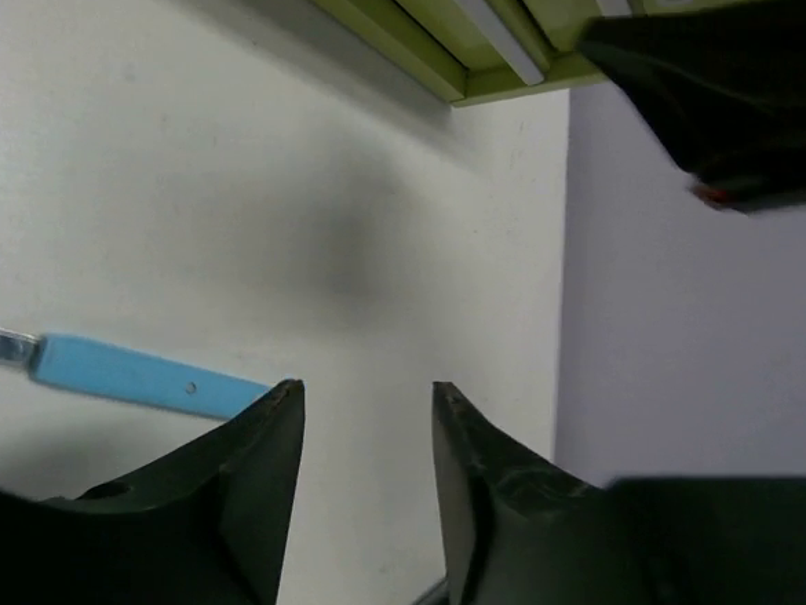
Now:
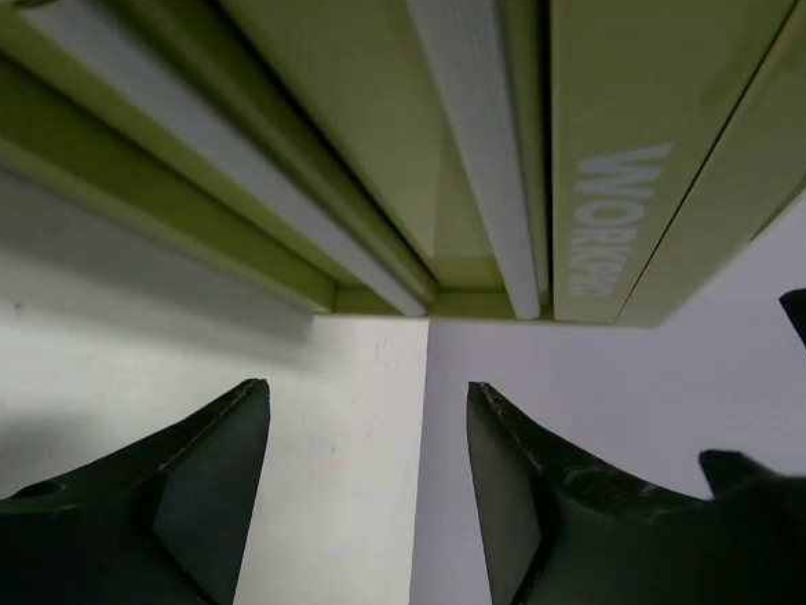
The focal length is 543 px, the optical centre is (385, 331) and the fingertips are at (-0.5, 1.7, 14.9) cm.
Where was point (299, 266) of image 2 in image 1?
[438, 51]
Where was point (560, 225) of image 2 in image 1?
out of view
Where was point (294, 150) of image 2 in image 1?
out of view
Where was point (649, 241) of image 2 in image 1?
out of view
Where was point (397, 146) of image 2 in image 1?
out of view
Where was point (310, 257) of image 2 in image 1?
[445, 42]
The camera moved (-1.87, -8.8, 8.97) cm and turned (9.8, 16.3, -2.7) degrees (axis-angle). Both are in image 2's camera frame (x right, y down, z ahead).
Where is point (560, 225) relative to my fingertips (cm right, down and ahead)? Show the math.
Same point in image 1: out of view, so can't triangulate
Estimated depth ≈ 15.3 cm
Right of the camera = (x - centre x) · depth / focal length = (560 - 385) · 15.3 / 543 = 4.9 cm
Down from the camera = (y - centre y) · depth / focal length = (225 - 331) · 15.3 / 543 = -3.0 cm
Offset = (right, down, depth) - fingertips = (4.9, -3.0, 15.3) - (-0.5, 1.7, 14.9) = (5.4, -4.7, 0.4) cm
Between the fingers? no
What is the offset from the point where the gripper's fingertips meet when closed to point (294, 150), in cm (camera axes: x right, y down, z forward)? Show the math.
Same point in image 1: out of view, so can't triangulate
Estimated depth ≈ 14.0 cm
Right of the camera = (x - centre x) · depth / focal length = (294 - 385) · 14.0 / 543 = -2.3 cm
Down from the camera = (y - centre y) · depth / focal length = (150 - 331) · 14.0 / 543 = -4.7 cm
Offset = (right, down, depth) - fingertips = (-2.3, -4.7, 14.0) - (-0.5, 1.7, 14.9) = (-1.8, -6.4, -0.9) cm
Between the fingers? no
